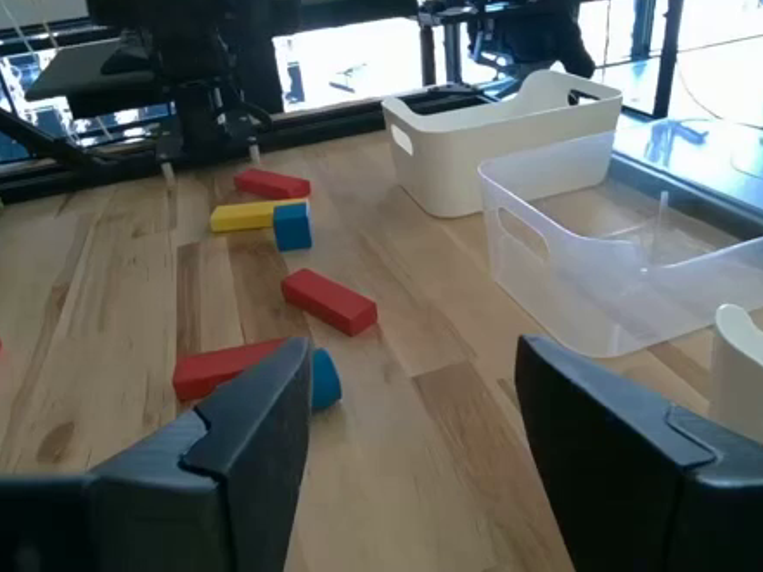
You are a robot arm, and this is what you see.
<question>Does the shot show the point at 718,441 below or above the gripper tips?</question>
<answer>Below</answer>
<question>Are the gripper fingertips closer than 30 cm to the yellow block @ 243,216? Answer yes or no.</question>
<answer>No</answer>
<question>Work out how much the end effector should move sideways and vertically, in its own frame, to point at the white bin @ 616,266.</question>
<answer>Right 11.8 cm, down 4.6 cm</answer>
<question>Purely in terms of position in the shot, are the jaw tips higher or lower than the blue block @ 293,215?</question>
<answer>Lower</answer>
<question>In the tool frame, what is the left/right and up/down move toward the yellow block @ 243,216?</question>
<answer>Left 12.3 cm, down 8.6 cm</answer>
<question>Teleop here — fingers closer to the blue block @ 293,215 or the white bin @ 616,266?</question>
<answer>The white bin</answer>
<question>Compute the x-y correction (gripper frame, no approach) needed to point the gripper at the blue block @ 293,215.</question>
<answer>Left 7.1 cm, down 7.3 cm</answer>
